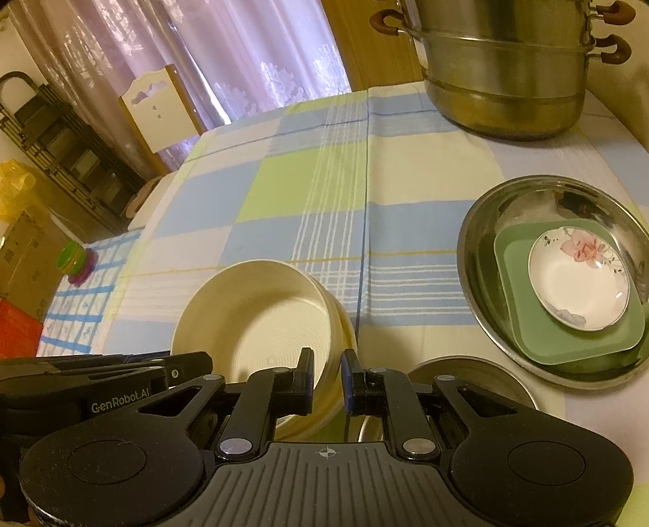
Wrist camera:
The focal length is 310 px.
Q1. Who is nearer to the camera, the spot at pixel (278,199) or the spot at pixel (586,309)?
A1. The spot at pixel (586,309), it seems.

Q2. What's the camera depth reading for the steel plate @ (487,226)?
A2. It's about 0.254 m away.

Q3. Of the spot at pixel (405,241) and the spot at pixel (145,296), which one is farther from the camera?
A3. The spot at pixel (145,296) lies farther out.

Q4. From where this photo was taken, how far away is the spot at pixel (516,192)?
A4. Somewhere near 0.255 m.

